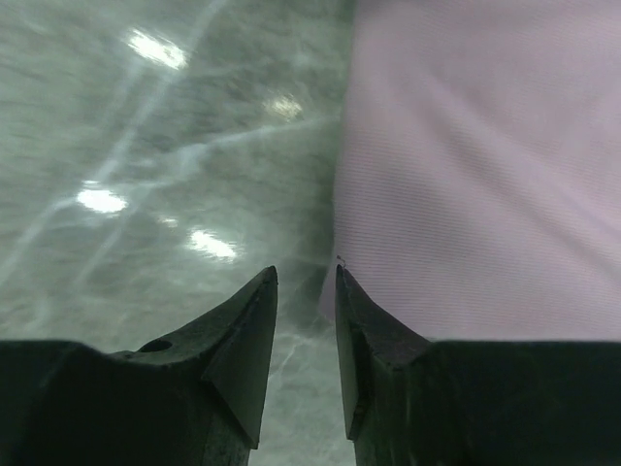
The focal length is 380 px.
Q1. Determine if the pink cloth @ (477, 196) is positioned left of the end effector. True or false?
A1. False

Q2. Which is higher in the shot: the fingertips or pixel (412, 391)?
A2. The fingertips

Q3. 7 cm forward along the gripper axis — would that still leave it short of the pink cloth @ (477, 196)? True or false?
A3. False

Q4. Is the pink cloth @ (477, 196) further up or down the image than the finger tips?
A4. Up

